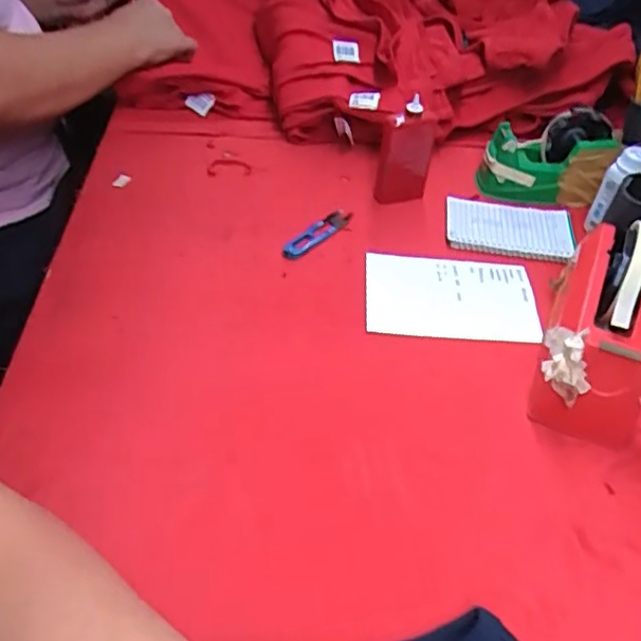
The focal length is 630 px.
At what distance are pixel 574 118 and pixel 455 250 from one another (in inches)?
8.75

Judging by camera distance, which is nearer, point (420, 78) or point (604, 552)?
point (604, 552)

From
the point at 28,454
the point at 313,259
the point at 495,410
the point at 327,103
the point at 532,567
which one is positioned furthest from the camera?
the point at 327,103

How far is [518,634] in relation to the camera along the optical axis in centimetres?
39.6

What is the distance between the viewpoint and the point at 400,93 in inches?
30.31

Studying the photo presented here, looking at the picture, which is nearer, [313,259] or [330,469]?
[330,469]

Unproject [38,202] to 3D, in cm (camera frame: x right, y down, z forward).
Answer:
(-36.7, -15.4, 82.2)

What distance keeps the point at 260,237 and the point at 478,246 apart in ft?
0.747

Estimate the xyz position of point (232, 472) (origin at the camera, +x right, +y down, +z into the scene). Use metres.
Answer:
(-0.065, 0.112, 0.468)

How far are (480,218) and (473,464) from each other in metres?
0.315

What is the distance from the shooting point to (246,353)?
53.8 cm

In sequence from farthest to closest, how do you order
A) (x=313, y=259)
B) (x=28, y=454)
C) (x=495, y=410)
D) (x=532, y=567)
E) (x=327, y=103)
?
(x=327, y=103) → (x=313, y=259) → (x=495, y=410) → (x=28, y=454) → (x=532, y=567)

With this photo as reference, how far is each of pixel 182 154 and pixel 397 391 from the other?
0.410 m

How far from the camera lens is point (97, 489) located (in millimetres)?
459

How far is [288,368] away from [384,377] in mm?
84

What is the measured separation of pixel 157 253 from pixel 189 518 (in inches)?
10.91

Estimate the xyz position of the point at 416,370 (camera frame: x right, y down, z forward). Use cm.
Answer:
(8.3, 4.4, 55.0)

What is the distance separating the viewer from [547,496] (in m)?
0.463

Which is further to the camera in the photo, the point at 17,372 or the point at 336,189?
the point at 336,189

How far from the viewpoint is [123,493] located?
0.459 m

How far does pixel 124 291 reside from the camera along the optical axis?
23.24 inches

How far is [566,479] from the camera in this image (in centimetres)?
47.6

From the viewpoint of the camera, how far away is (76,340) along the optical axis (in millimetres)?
533
